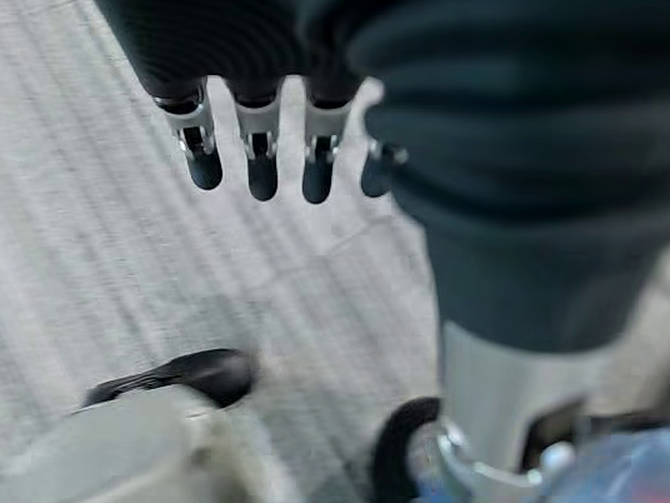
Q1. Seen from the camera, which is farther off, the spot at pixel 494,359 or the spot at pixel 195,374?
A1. The spot at pixel 195,374

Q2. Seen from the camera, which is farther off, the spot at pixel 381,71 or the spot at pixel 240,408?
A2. The spot at pixel 240,408

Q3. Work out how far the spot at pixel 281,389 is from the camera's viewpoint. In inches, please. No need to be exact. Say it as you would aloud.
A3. Eighteen inches

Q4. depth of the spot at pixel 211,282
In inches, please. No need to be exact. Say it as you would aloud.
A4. Eighteen inches

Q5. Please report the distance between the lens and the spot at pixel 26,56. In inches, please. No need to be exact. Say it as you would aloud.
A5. Eighteen inches

